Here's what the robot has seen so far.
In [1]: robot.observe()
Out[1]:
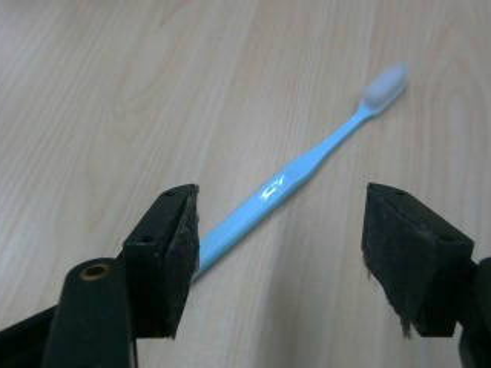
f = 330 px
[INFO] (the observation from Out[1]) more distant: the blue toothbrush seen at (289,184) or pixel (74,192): pixel (74,192)
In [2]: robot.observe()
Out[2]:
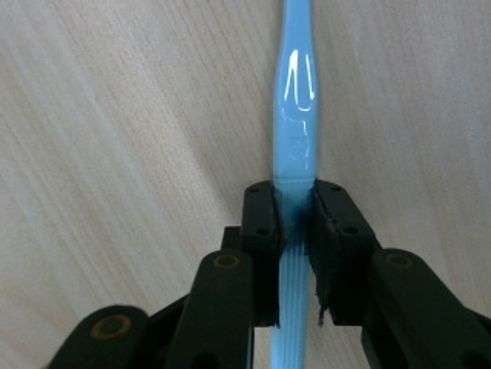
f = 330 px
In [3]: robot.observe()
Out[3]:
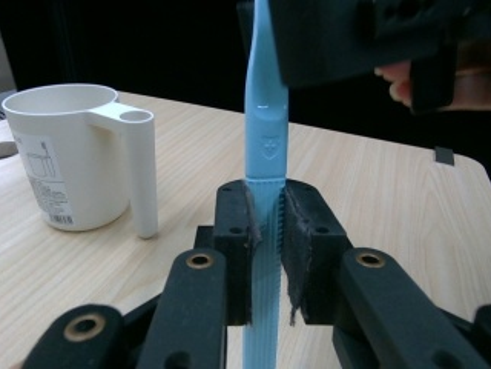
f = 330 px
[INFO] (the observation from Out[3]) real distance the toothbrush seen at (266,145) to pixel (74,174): 188mm
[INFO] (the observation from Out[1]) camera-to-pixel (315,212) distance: 161mm
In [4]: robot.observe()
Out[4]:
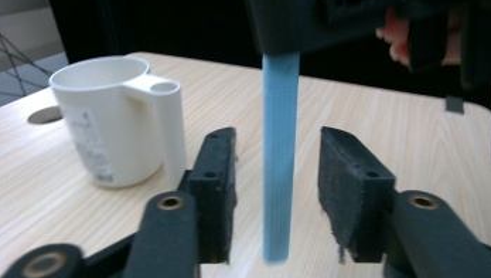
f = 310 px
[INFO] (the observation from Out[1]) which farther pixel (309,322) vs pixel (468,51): pixel (468,51)
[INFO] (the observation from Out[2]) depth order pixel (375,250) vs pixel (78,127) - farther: pixel (78,127)
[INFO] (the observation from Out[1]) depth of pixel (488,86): 173mm
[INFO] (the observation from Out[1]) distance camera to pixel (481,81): 175mm
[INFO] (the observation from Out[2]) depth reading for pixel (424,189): 102mm
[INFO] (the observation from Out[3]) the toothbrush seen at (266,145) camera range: 81mm
